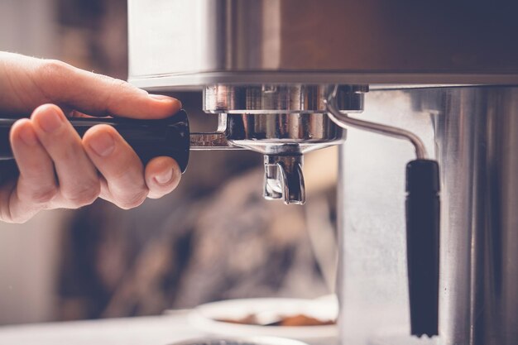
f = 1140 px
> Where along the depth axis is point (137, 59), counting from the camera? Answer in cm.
65.6 cm.
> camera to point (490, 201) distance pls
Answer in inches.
24.9 in.
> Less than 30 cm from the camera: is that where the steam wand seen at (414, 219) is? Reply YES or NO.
NO.
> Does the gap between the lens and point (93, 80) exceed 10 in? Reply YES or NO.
YES.
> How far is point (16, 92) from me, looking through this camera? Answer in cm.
71.8 cm.
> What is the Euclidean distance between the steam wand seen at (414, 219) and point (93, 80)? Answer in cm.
23.0 cm.
